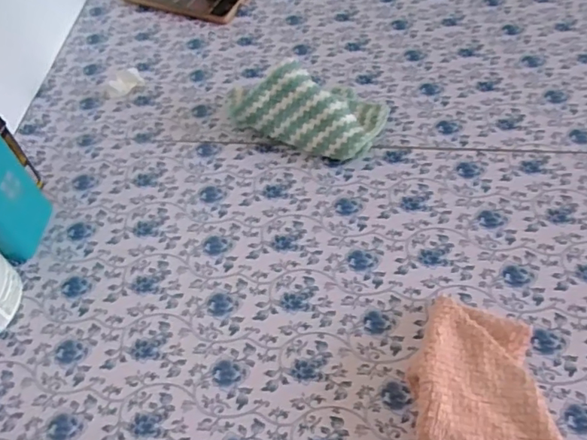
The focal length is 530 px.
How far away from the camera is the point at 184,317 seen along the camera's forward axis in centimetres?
45.3

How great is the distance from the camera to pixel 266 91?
0.527 meters

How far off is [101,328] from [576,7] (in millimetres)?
670

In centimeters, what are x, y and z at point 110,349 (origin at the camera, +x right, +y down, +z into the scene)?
(-15.0, 10.7, 44.1)

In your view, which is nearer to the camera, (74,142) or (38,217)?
(38,217)

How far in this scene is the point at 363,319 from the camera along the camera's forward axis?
440 millimetres

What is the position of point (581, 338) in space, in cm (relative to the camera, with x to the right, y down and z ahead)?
(23.2, 9.5, 41.6)

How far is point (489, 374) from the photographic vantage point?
1.272 feet

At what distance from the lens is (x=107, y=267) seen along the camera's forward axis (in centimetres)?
48.6

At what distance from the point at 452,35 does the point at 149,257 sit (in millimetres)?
445

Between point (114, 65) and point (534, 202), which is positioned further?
point (114, 65)

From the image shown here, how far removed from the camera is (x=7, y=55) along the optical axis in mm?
599

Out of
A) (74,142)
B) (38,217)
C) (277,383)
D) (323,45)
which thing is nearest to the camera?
(277,383)

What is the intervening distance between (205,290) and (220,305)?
20mm

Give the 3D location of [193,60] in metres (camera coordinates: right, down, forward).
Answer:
(-0.122, -0.194, 0.651)

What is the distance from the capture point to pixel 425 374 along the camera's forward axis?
370 millimetres

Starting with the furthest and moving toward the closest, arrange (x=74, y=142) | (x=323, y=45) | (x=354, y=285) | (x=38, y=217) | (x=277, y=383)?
(x=323, y=45)
(x=74, y=142)
(x=38, y=217)
(x=354, y=285)
(x=277, y=383)

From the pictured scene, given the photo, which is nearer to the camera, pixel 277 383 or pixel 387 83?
pixel 277 383

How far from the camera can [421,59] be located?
62.4 cm

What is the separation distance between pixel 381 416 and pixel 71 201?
357mm

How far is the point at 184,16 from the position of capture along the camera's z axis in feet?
2.295

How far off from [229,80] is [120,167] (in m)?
0.167

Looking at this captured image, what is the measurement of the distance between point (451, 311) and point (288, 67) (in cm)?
28.4
